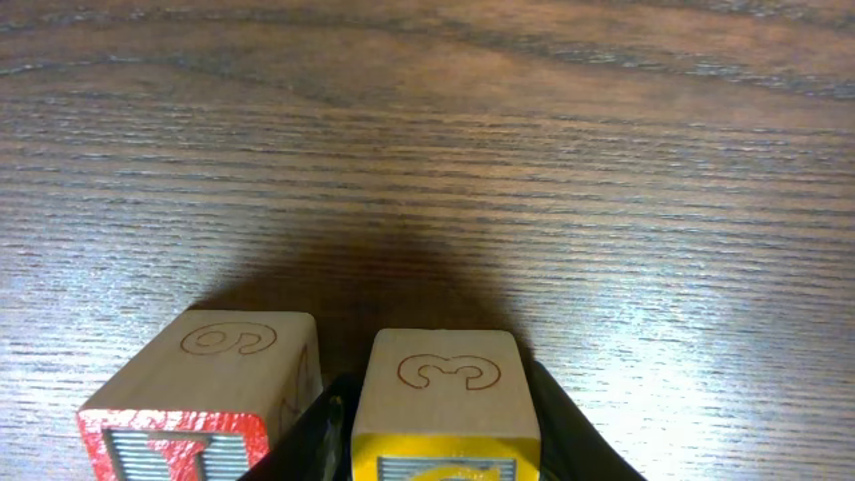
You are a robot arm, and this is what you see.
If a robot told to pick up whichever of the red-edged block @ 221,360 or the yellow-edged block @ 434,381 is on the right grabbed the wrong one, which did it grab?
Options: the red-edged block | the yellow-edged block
the red-edged block
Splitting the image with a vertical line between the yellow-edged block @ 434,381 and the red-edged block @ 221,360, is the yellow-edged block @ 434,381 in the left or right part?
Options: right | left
right
